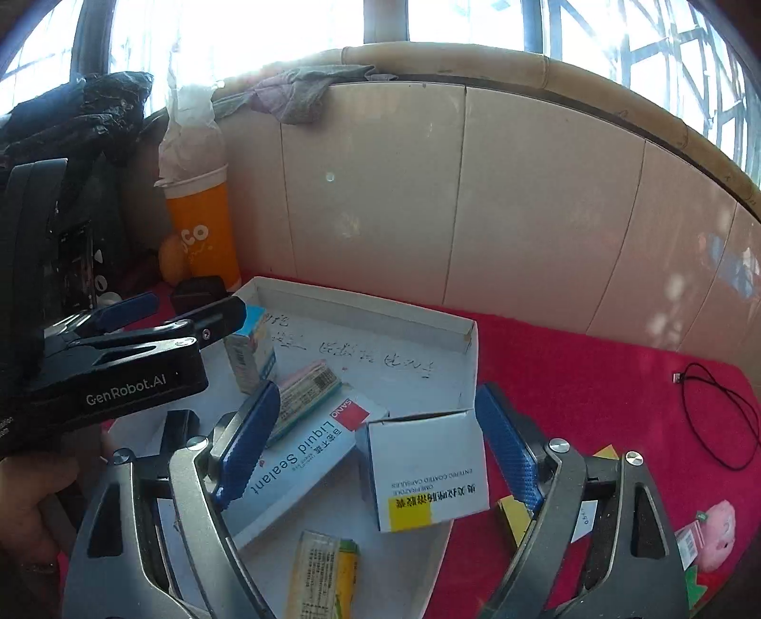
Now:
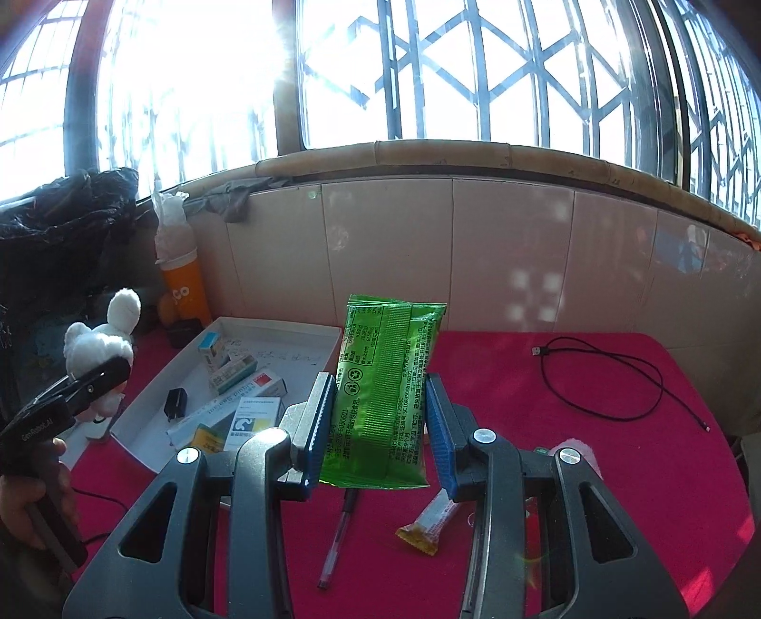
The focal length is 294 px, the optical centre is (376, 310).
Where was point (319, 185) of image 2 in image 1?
[457, 86]
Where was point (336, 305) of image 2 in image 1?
[449, 277]
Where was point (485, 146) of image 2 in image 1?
[664, 114]
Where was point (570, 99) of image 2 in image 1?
[697, 92]
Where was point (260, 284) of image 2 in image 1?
[327, 231]
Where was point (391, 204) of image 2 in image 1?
[570, 145]
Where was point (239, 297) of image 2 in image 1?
[287, 247]
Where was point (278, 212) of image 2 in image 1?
[380, 118]
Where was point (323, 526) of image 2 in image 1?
out of view
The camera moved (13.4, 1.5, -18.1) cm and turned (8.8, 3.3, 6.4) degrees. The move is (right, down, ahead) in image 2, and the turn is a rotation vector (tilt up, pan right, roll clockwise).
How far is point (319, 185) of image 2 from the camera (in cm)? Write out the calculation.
Match in image 1: (457, 86)
Lens distortion: too large to triangulate
Estimated depth ~ 42.1 cm
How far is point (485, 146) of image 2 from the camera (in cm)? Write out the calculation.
Match in image 1: (664, 114)
Lens distortion: too large to triangulate
Estimated depth ~ 38.3 cm
